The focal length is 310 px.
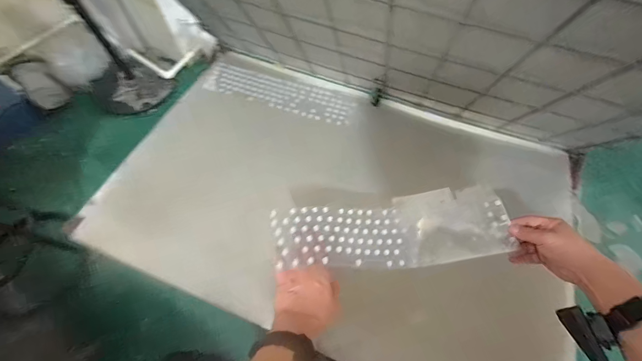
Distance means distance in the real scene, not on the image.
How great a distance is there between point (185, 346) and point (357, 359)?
2.357 feet

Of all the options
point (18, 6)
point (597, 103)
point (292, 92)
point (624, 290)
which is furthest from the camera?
point (18, 6)

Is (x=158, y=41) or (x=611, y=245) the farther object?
(x=158, y=41)

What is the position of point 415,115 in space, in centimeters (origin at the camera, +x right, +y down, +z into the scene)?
(24.1, -16.5, 79.0)

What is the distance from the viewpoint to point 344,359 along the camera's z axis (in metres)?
0.536

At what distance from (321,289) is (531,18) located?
0.421 meters

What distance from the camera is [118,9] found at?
1.332 meters

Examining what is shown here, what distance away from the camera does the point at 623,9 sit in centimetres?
29.5

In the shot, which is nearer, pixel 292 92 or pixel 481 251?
pixel 481 251

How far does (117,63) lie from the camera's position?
4.347 ft

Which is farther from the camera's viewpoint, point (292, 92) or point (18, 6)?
point (18, 6)

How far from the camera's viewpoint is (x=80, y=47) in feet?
4.395

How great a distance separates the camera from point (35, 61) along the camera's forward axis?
1300 millimetres

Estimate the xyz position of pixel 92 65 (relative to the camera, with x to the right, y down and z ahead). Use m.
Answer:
(-1.029, -0.519, 1.394)

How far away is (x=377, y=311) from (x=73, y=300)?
4.259 feet

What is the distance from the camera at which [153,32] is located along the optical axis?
1.395 meters

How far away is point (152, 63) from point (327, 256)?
4.403 ft

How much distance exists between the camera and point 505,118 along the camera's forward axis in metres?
0.673

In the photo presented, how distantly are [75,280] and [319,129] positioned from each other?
1177 millimetres

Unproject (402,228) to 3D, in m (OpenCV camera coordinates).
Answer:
(0.146, 0.086, 0.555)

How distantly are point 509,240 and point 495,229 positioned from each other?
2.6cm

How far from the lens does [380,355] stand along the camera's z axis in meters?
0.542

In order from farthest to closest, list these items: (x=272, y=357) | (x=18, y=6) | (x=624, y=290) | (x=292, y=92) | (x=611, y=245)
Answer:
(x=18, y=6)
(x=611, y=245)
(x=292, y=92)
(x=624, y=290)
(x=272, y=357)
